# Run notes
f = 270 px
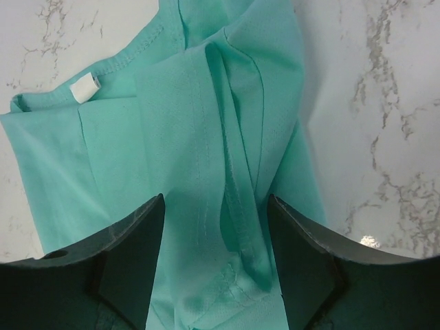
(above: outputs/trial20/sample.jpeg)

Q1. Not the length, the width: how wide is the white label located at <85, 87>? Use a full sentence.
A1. To fit around the white label located at <85, 87>, the fingers should spread 1.6 cm.

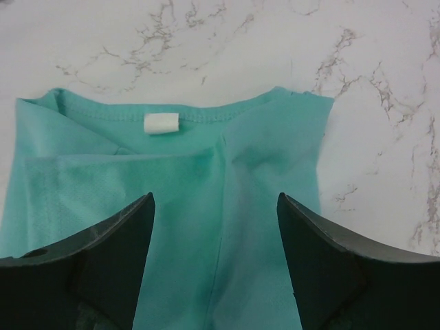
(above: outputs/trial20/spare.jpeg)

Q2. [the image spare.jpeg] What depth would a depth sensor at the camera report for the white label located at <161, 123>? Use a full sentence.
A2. In camera coordinates, the white label located at <161, 123> has a depth of 19.4 cm.

